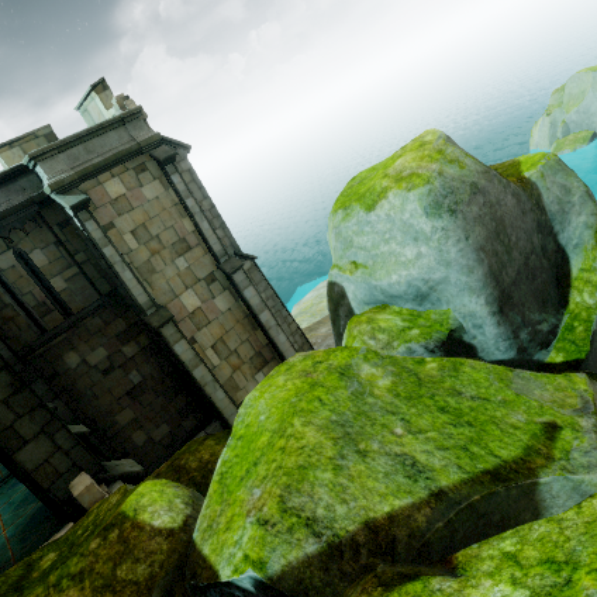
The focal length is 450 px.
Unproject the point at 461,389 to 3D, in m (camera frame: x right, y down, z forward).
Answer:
(1.32, 0.74, 3.57)

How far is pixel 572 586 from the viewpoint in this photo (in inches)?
68.5

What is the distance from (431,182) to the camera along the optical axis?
540 centimetres

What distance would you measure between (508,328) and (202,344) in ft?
45.3

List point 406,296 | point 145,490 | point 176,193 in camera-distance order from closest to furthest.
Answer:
1. point 145,490
2. point 406,296
3. point 176,193

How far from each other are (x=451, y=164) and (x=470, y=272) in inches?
53.3

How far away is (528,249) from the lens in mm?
5926

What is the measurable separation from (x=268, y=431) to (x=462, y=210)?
355 cm

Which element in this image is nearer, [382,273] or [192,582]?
[192,582]

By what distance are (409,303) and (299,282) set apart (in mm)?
71702

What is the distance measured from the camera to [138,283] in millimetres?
16391

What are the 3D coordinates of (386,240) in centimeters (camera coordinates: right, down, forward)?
(113, -72, 583)

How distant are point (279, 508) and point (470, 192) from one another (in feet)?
14.2

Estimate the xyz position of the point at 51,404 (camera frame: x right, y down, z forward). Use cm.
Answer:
(-732, 320, 1328)

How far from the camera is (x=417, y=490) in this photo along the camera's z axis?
2828 millimetres

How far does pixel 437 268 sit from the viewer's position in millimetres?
5500

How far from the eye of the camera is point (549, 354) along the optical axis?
5915mm

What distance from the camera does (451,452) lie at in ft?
9.97

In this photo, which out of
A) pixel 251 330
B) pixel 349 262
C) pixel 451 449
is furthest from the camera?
pixel 251 330

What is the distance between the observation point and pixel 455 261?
541cm

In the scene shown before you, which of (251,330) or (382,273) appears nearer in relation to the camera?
(382,273)

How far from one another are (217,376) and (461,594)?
1652 centimetres

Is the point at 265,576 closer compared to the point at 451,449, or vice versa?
the point at 265,576
